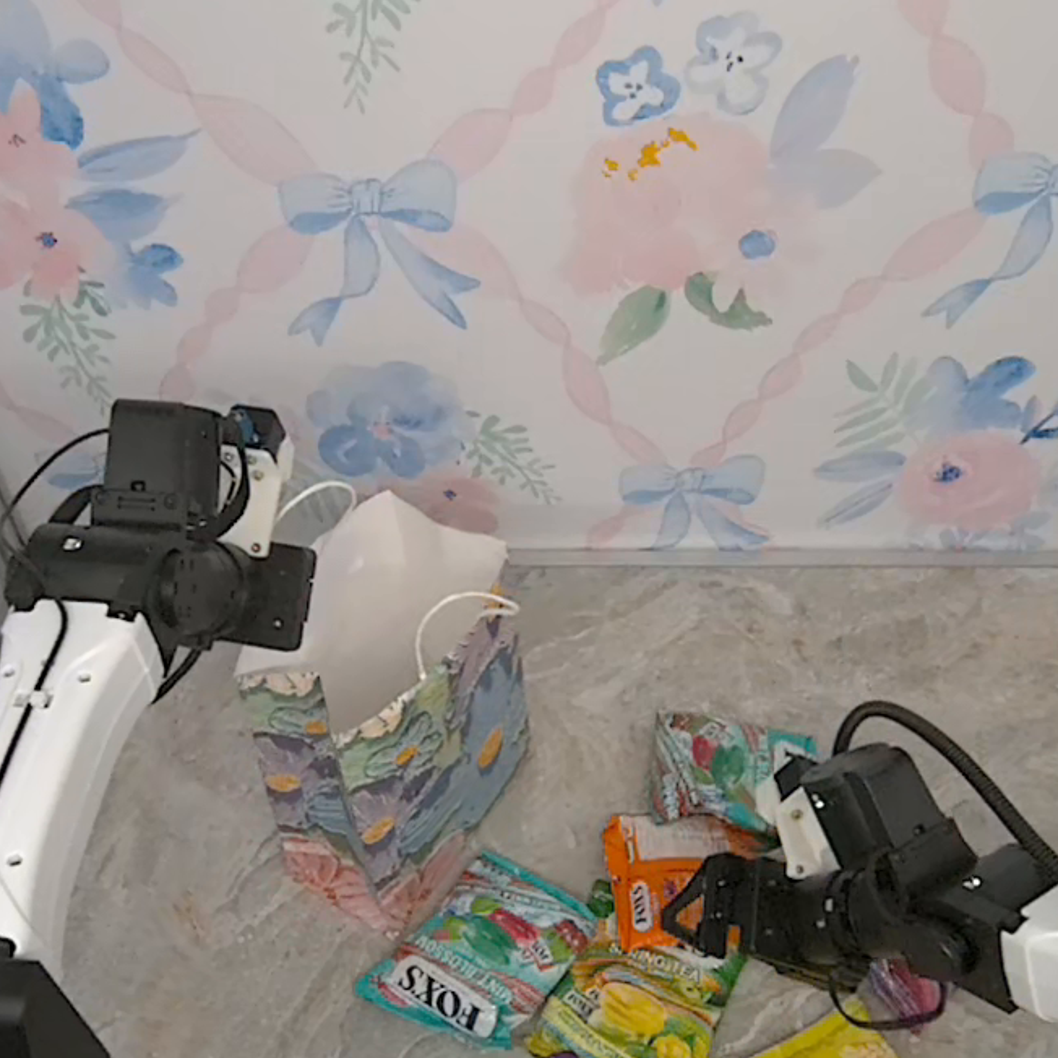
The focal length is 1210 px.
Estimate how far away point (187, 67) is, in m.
0.91
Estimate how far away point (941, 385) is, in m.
1.12
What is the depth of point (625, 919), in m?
0.95
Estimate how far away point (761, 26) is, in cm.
88.2
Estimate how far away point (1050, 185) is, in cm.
97.1
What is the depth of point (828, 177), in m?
0.96
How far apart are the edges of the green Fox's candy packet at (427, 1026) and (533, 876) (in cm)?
14.0
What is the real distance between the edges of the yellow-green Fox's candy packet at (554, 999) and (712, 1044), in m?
0.12
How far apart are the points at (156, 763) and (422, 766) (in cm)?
34.1
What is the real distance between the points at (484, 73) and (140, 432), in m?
0.46
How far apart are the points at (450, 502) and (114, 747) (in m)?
0.70
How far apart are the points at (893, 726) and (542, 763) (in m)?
0.42
